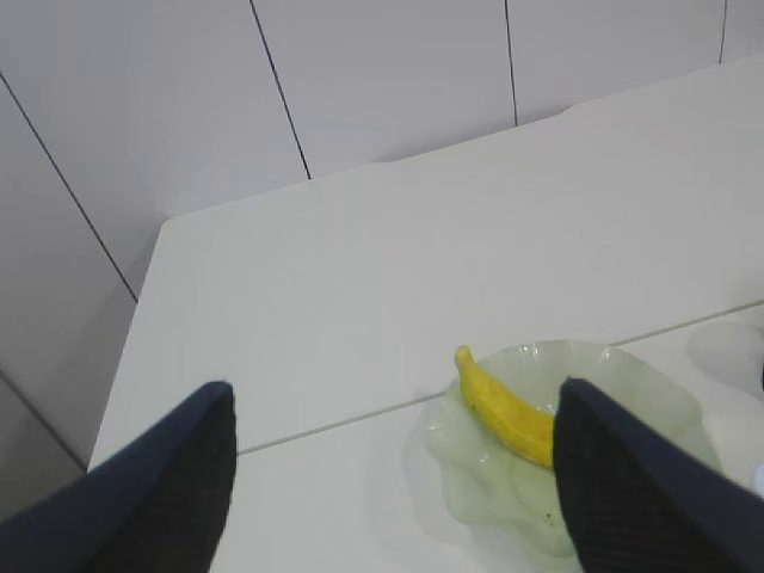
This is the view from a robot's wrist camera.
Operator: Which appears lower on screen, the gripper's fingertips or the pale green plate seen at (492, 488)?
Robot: the pale green plate seen at (492, 488)
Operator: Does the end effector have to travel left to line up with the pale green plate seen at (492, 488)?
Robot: no
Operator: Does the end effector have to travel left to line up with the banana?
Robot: no
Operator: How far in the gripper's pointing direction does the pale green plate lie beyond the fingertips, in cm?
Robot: 29.9cm
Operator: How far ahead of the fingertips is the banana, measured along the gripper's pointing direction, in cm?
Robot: 32.5cm
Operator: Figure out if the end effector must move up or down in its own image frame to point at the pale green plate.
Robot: down
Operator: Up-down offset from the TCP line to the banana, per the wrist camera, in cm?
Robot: down by 24.1cm
